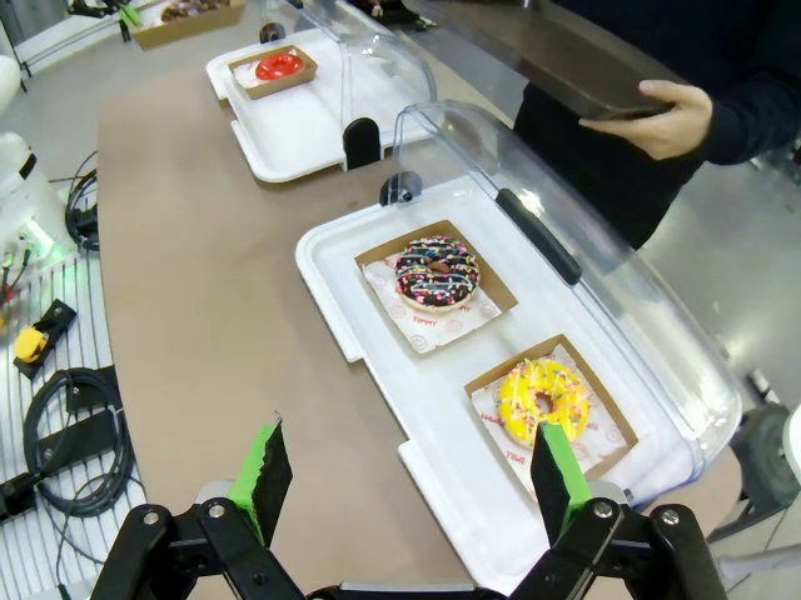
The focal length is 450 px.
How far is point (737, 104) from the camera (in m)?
0.343
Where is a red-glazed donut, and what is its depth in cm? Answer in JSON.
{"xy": [279, 65], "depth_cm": 73.1}
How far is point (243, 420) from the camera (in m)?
0.435
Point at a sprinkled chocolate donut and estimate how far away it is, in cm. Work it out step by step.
Location: (438, 278)
Edges: (396, 273), (478, 273)
Apparent span = 478 − 396 = 82 px
Physical span ≈ 9.1 cm
Distance from the camera = focal length × physical span ÷ apparent span = 450 × 9.1 ÷ 82 = 49.9 cm
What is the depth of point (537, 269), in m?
0.539
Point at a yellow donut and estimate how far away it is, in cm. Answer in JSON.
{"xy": [541, 380], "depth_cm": 42.7}
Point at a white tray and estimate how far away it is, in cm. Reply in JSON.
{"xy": [491, 521], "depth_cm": 38.5}
